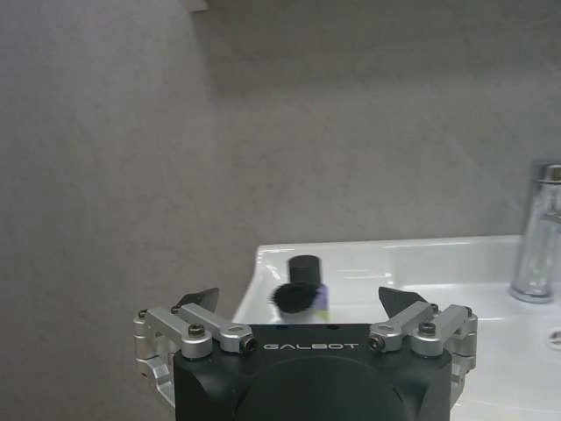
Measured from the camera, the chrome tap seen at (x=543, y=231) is 44.2 cm away.
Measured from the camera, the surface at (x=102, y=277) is 63.3 cm away.
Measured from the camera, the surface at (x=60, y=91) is 57.4 cm away.
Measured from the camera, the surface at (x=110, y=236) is 61.3 cm away.
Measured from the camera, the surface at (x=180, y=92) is 54.5 cm away.
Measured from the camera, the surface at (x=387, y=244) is 54.4 cm away.
